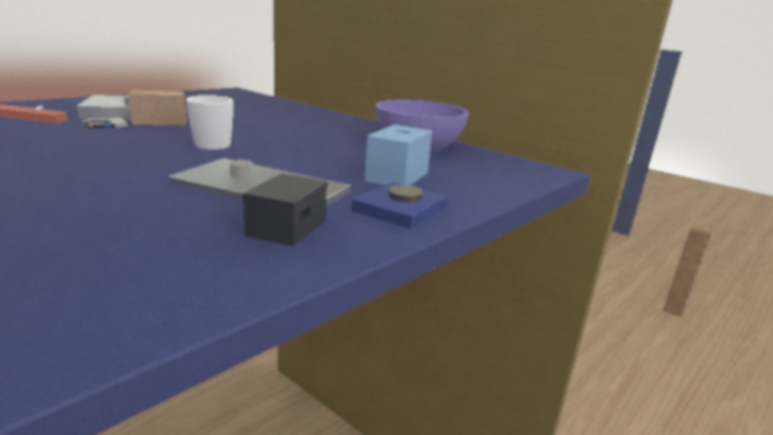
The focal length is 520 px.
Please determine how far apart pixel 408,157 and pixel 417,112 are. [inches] 10.7
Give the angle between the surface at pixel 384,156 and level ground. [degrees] 90
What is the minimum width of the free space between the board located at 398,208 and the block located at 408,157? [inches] 0.9
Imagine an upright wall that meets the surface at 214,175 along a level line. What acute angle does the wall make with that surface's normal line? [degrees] 0
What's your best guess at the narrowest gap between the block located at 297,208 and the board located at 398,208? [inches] 1.5
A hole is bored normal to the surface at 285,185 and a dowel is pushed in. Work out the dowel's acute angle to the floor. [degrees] 90
